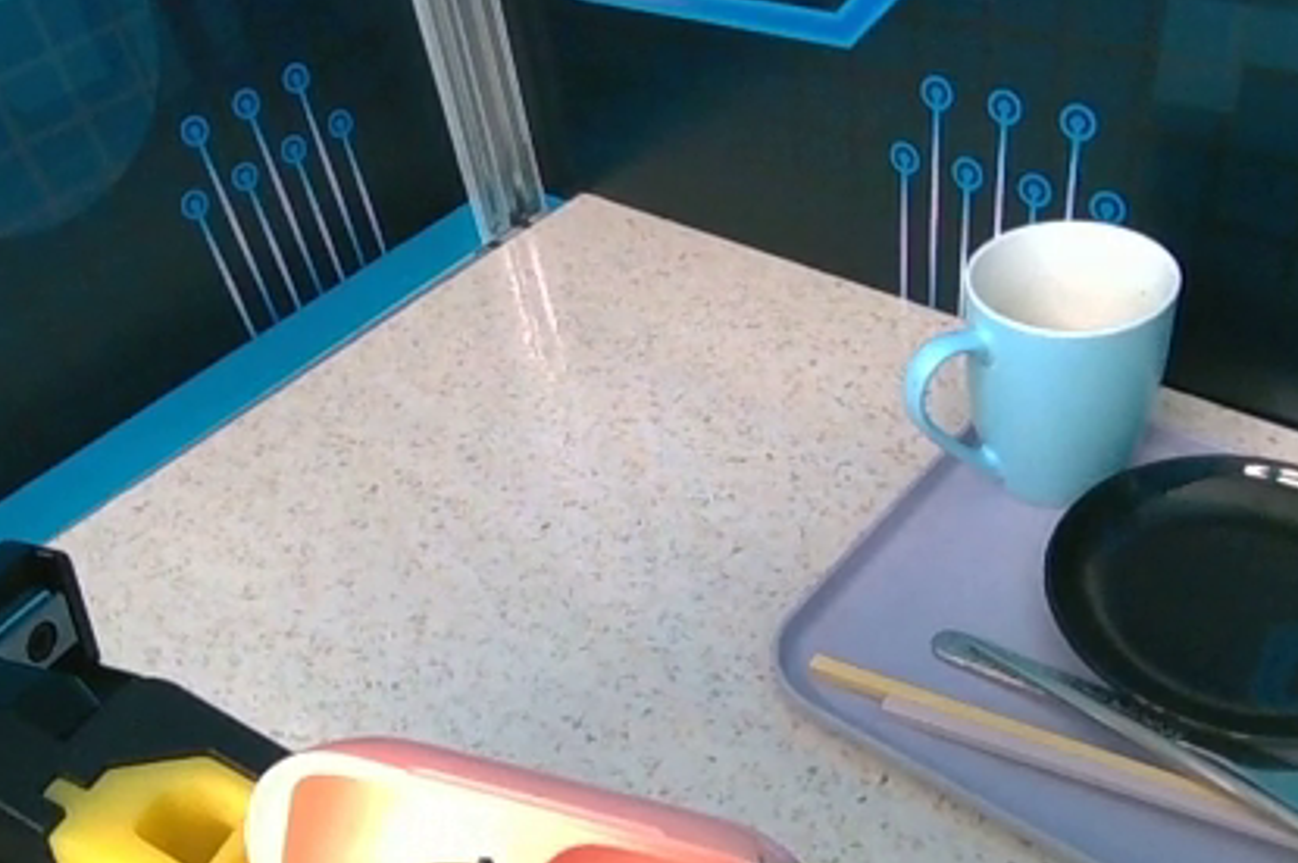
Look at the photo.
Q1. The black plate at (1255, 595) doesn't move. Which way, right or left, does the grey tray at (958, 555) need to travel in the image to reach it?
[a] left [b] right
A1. b

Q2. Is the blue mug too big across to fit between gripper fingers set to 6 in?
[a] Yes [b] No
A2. b

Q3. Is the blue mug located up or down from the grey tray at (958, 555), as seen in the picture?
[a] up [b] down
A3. a

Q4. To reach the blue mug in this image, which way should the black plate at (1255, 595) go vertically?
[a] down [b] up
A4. b

